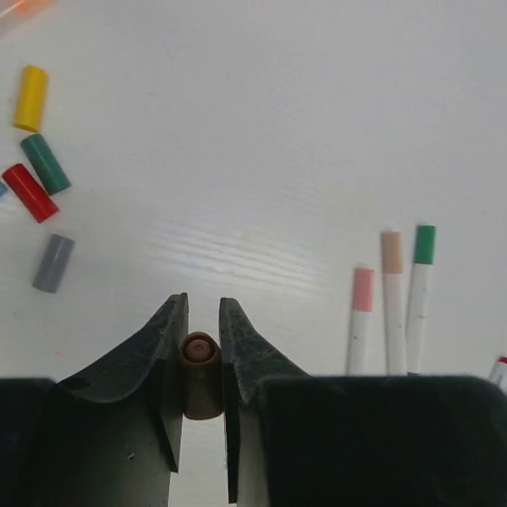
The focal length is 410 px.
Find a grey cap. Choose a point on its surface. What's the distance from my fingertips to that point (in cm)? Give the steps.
Where the fingertips would meet: pixel (204, 304), depth ≈ 14.9 cm
Grey cap: pixel (59, 248), depth ≈ 21.9 cm
Forward = object depth - fingertip depth = 21.9 - 14.9 = 7.0 cm
Right of the fingertips ≈ -8.0 cm
Down from the fingertips ≈ -2.2 cm
Distance = √(forward² + right² + down²) = √(7.0² + (-8.0)² + (-2.2)²) = 10.9 cm
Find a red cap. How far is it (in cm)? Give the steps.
Location: (17, 176)
Edge pixels: (10, 168), (48, 216)
Size in the image = √((48 - 10)² + (216 - 168)²) = 61 px
True size ≈ 2.9 cm
Distance from the camera = focal length · true size / size in the image = 410 · 2.9 / 61 = 19.5 cm
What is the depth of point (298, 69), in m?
0.272
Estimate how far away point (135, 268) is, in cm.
24.1
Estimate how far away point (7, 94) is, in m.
0.209
